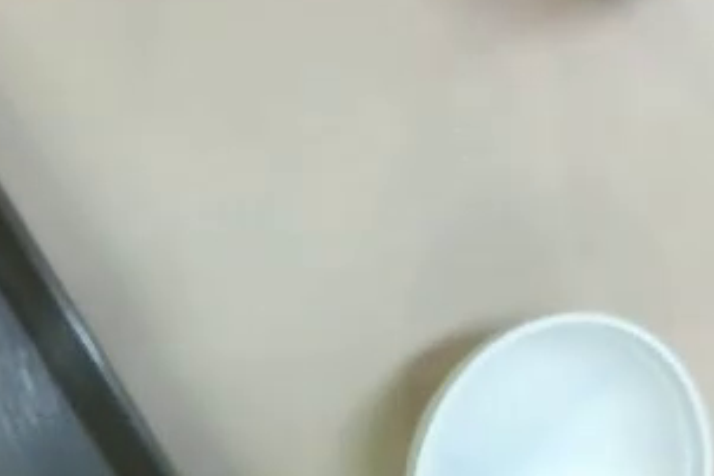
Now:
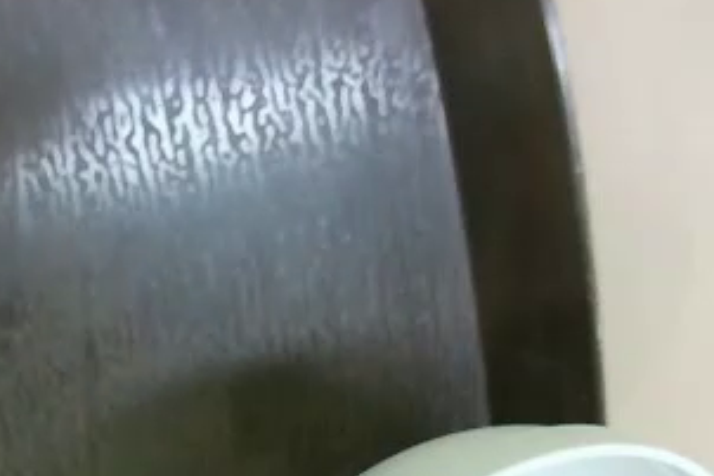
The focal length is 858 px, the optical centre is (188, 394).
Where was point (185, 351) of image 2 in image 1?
out of view
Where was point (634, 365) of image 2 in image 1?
[267, 451]
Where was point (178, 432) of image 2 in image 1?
out of view
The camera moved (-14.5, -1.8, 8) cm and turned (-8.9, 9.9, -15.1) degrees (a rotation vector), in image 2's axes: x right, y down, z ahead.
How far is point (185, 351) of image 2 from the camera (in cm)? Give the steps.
Same point in image 1: out of view, so can't triangulate
Estimated depth ≈ 18.5 cm
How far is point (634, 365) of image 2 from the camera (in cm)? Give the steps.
Same point in image 1: (267, 451)
Lens distortion: too large to triangulate
Estimated depth ≈ 21.2 cm
